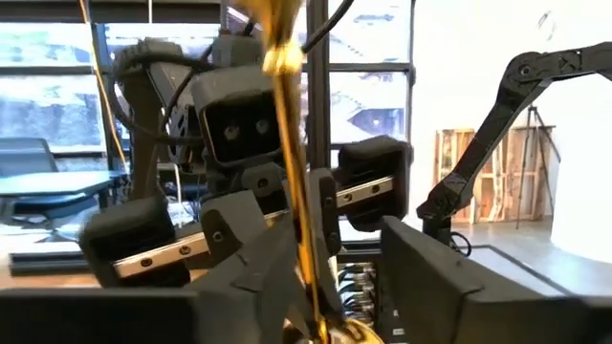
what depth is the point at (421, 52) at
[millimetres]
Depth: 2973 millimetres.
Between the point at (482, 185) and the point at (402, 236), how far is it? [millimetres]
3700 millimetres
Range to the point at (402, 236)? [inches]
Estimated at 3.4 inches.
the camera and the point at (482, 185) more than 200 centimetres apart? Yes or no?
Yes
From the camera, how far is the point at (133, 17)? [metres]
It's 2.886 metres away.
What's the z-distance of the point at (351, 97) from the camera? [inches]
Close to 132.8 inches.
